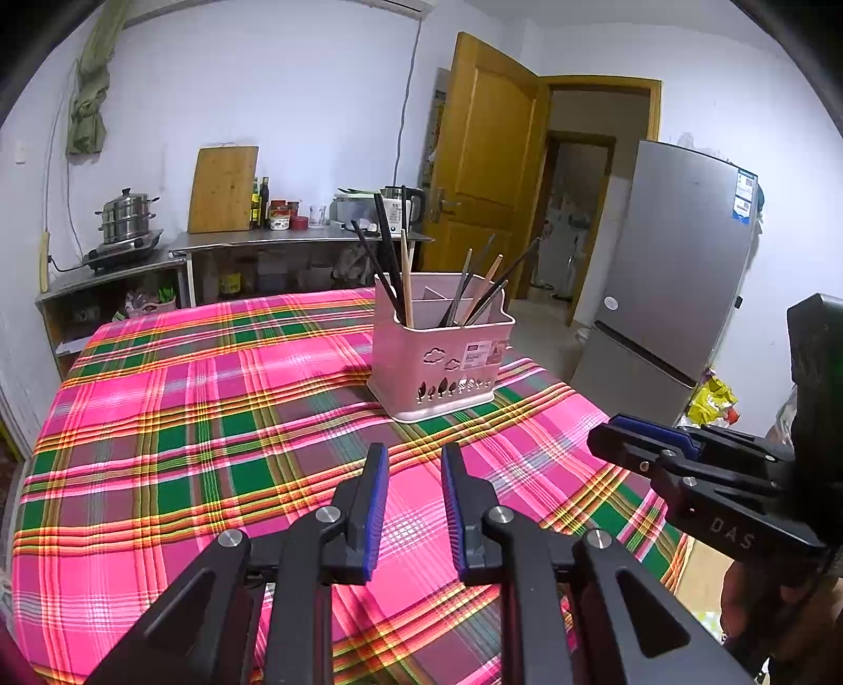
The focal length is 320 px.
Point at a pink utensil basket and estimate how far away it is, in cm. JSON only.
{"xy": [428, 372], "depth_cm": 33.7}
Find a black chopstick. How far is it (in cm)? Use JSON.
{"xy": [490, 291], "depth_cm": 32.5}
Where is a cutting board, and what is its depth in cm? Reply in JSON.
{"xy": [221, 198], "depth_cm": 118.5}
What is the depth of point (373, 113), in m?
1.382
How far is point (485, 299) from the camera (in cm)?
32.8
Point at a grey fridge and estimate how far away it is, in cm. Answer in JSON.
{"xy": [677, 267], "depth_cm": 79.1}
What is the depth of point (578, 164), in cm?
275.2
